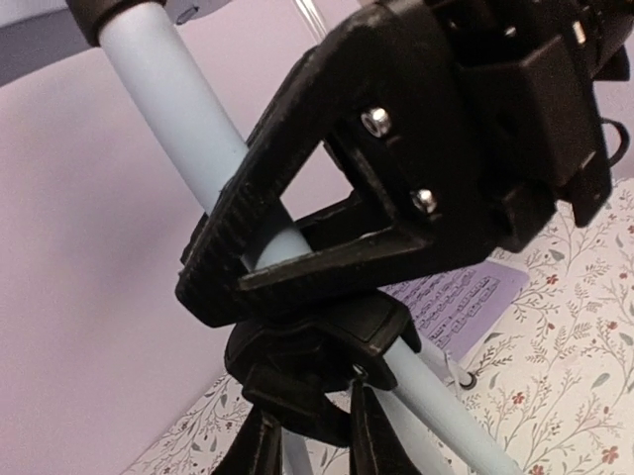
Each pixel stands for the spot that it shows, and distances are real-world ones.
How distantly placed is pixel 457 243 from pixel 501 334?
370mm

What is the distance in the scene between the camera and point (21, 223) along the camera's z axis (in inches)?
14.88

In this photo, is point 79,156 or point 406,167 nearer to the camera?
point 406,167

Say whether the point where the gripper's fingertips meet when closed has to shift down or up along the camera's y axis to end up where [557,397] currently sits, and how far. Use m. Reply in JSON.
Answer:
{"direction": "down", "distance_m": 0.118}

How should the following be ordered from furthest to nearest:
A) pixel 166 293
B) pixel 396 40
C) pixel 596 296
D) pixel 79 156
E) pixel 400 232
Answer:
pixel 166 293
pixel 79 156
pixel 596 296
pixel 400 232
pixel 396 40

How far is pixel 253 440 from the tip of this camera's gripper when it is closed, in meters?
0.03

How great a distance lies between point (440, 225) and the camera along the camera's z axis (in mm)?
76

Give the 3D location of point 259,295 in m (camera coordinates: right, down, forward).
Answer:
(-0.013, 0.015, 0.081)

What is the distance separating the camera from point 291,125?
0.211ft

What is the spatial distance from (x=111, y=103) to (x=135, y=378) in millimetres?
464

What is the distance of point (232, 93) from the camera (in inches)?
23.37

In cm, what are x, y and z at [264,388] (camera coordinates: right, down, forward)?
(-1.3, 3.9, 7.9)

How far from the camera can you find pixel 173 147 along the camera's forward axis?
0.07 metres

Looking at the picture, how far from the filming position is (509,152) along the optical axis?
0.208 ft

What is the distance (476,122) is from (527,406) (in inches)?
13.60

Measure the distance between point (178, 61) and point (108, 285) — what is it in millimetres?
512

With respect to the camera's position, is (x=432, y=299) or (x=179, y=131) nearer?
(x=179, y=131)

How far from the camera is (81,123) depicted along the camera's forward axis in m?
0.43

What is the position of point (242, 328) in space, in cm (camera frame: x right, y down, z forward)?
(-2.3, 3.0, 10.3)

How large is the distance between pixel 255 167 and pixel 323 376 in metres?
0.06

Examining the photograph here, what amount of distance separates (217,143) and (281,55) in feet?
2.26

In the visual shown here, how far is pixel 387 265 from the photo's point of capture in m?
0.08

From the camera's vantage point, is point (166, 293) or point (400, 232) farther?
point (166, 293)

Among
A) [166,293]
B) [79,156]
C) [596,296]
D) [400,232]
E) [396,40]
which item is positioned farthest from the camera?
[166,293]

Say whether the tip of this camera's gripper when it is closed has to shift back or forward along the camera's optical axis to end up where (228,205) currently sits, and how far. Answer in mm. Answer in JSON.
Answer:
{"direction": "back", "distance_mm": 21}

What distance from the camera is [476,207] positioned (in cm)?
7.4

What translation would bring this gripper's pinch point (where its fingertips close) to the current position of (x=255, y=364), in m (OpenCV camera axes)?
(-0.018, -0.013, 0.001)
